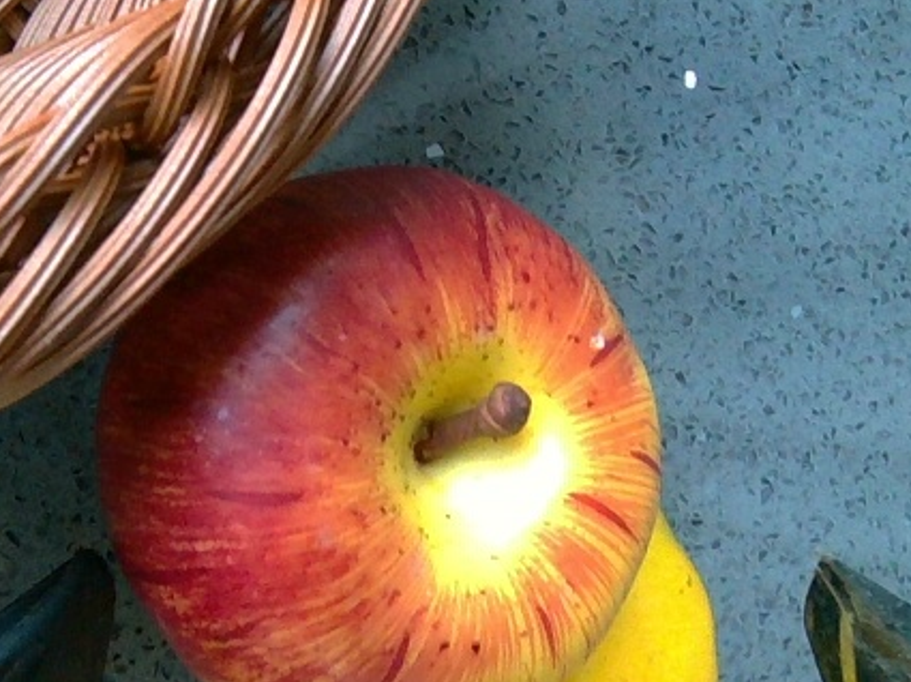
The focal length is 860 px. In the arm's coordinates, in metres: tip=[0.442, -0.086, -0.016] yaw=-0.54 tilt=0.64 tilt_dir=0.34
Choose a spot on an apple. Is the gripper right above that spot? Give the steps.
Apple: at (376, 453)
Where the gripper would land: (447, 581)
Gap right in the picture ~ -0.013 m
Gap up in the picture ~ 0.016 m
Picture right, in the arm's axes = (cos(yaw), sin(yaw)) = (cos(-0.54), sin(-0.54)) = (0.858, -0.514)
Picture up, in the arm's axes = (-sin(yaw), cos(yaw)) = (0.514, 0.858)
Move = gap right * picture right + gap up * picture up = -0.013 * (0.858, -0.514) + 0.016 * (0.514, 0.858) = (-0.003, 0.020) m
Goal = tip + move = (0.442, -0.086) + (-0.003, 0.020) = (0.439, -0.066) m
Length of the move = sqrt((-0.003)**2 + 0.020**2) = 0.02022 m
Lined up (within 0.02 m)? 0.02022 >= 0.02, so no
